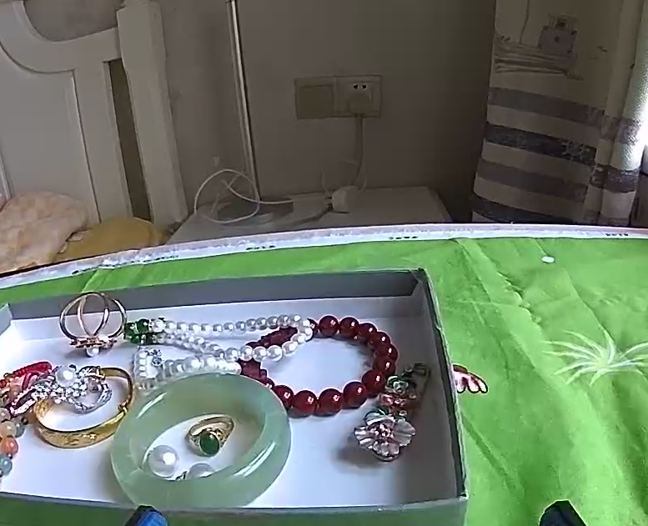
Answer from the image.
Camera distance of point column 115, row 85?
Roughly 39.4 in.
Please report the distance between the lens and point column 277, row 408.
About 8.2 in from the camera.
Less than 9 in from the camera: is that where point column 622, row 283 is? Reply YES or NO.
NO
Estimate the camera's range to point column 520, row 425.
The depth is 8.2 in.
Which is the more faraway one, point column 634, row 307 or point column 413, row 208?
Point column 413, row 208 is the farther one.
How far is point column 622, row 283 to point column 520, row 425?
Somewhere around 7.5 in.
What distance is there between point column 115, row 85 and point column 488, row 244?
Looks like 35.9 in.
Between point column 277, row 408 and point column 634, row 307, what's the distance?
It's about 9.7 in.
